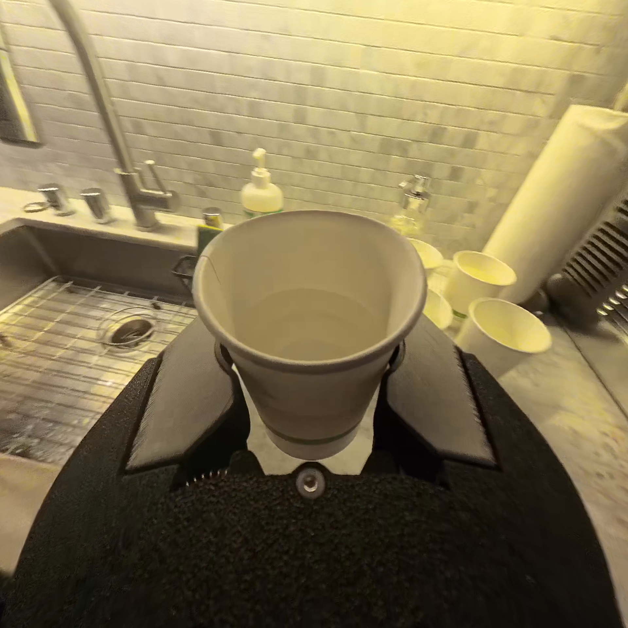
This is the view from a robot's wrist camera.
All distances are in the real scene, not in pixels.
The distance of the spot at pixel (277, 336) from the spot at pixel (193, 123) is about 58 cm.
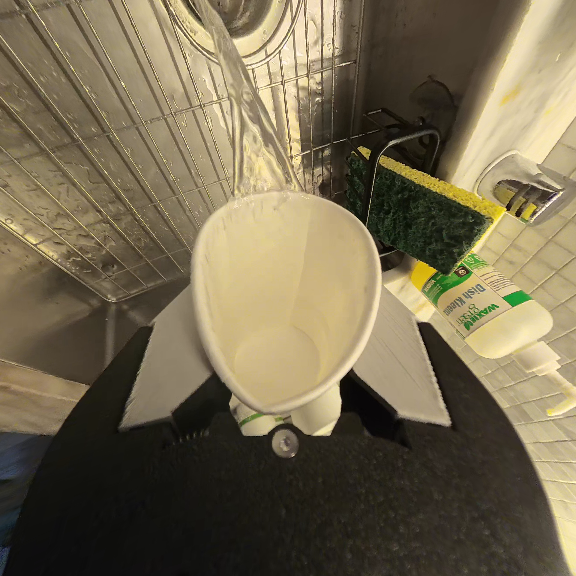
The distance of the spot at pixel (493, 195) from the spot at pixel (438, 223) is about 5 cm.
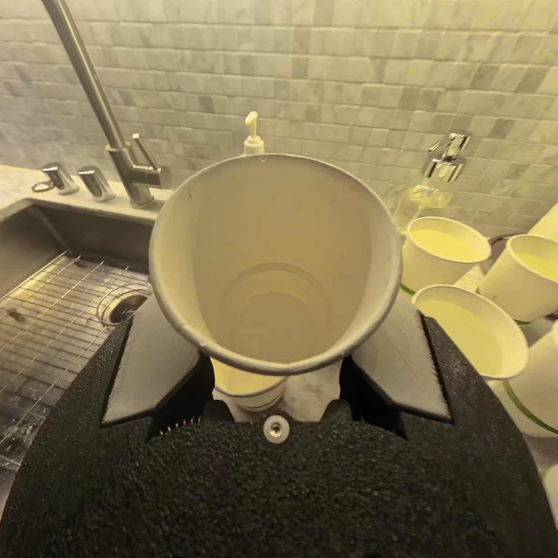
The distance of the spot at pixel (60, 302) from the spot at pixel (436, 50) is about 84 cm.
